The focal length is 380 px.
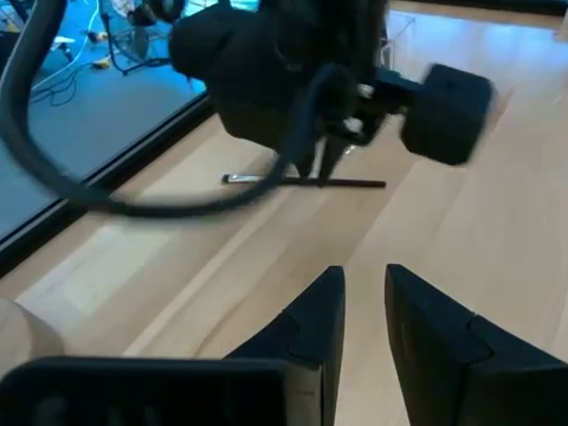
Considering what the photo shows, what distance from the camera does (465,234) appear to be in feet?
0.906

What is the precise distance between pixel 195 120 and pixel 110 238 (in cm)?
16.5

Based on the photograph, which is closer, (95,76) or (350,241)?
(350,241)

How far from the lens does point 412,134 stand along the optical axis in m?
0.191

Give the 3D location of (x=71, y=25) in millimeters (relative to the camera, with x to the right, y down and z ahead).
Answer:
(-1713, -1521, 3261)

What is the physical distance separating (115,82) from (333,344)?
2833 millimetres

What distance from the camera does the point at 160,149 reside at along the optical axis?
411mm

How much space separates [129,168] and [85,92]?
8.125 ft

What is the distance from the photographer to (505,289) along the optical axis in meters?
0.241

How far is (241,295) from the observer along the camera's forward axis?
0.277 metres

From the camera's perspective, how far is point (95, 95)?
2.462 m

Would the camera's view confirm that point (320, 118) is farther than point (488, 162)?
No

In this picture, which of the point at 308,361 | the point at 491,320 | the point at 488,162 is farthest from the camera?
the point at 488,162

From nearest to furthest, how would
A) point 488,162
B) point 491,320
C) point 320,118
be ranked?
point 320,118, point 491,320, point 488,162

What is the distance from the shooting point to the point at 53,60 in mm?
2871

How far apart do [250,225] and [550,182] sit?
0.250 m

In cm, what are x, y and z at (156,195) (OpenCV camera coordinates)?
(-11.7, -1.6, 36.7)

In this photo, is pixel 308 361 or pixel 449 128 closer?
pixel 308 361

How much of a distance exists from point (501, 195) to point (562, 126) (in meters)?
0.119

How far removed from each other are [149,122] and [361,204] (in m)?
2.049

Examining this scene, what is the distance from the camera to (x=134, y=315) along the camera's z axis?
0.927 feet

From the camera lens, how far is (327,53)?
0.574 ft

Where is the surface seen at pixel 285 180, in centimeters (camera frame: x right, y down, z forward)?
(0.2, -3.0, 35.2)
